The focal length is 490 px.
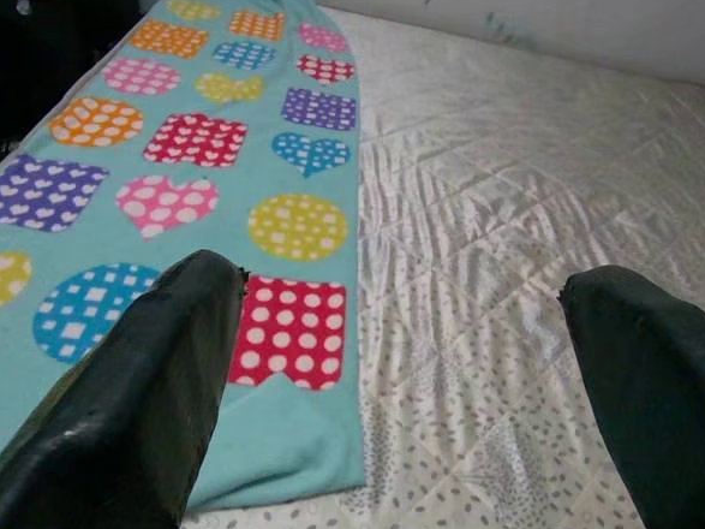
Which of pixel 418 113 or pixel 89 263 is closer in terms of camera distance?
pixel 89 263

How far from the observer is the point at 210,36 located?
992mm

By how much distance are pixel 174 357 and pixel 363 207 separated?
0.634 metres

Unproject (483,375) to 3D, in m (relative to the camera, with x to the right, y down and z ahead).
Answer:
(0.140, 0.118, 0.520)

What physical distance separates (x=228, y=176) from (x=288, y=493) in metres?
0.442

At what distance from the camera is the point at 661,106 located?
1.218 m

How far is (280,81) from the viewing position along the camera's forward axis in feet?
3.026

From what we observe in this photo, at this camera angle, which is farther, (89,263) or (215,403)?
(89,263)

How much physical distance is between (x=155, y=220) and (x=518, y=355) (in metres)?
0.458

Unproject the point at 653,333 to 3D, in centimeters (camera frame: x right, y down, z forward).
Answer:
(4.5, 1.0, 7.2)

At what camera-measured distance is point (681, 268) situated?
0.722 metres

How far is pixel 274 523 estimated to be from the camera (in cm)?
38.2

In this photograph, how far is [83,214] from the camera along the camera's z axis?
1.929ft

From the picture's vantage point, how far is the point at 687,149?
1.056 meters

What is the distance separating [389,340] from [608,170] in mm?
638

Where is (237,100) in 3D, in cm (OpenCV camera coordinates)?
(-19.7, -28.1, 84.2)

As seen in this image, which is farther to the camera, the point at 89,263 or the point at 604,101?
the point at 604,101

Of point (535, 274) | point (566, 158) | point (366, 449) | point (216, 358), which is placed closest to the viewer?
point (216, 358)

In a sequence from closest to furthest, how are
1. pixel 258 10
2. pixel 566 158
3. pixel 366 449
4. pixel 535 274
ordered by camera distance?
pixel 366 449 < pixel 535 274 < pixel 566 158 < pixel 258 10

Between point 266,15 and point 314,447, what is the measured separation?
3.365 ft

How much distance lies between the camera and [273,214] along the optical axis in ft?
2.118

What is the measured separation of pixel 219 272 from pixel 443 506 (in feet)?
1.306

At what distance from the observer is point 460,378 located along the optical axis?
20.23 inches
